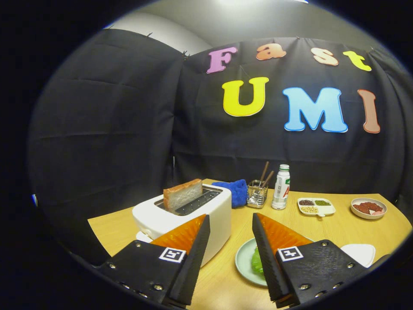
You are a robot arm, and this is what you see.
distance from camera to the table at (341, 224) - 25 centimetres
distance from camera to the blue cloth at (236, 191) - 55 centimetres
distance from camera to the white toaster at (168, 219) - 19 centimetres
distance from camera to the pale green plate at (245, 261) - 22 centimetres
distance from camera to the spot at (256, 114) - 74 centimetres
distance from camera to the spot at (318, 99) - 52 centimetres
